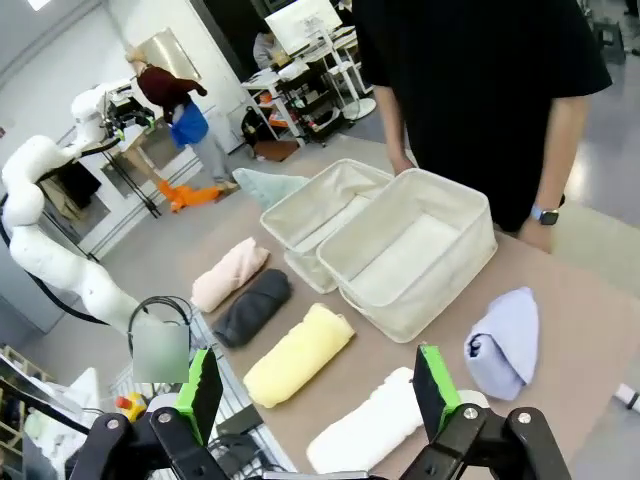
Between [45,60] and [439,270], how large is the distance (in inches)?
179.51

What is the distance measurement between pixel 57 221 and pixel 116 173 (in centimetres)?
95.6

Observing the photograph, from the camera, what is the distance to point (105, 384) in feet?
7.80

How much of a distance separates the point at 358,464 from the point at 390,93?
775 millimetres

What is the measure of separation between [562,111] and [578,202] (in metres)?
1.50

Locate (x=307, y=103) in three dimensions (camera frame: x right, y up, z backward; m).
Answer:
(-0.123, 1.325, -3.168)

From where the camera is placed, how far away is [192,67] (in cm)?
381.2

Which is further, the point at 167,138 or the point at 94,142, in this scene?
the point at 167,138

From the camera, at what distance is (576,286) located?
0.53 meters

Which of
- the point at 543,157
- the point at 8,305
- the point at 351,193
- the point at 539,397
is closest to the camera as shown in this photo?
the point at 539,397

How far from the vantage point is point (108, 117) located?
0.92 meters

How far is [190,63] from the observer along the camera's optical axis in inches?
148.51

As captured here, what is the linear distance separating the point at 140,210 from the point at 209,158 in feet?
5.17

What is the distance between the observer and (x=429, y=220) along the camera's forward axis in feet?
2.60

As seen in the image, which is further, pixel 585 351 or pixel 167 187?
pixel 167 187

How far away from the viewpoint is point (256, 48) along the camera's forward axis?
328.8 centimetres

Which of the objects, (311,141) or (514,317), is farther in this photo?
(311,141)

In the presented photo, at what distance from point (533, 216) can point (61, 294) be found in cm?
469.2

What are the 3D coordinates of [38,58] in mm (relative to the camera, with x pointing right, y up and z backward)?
(-3194, 2139, -2786)

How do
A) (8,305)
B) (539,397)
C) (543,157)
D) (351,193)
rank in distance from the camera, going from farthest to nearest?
1. (8,305)
2. (351,193)
3. (543,157)
4. (539,397)

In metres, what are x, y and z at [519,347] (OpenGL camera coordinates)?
(0.291, -0.146, -0.465)

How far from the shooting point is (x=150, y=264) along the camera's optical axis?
10.800 ft

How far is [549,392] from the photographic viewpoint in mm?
444
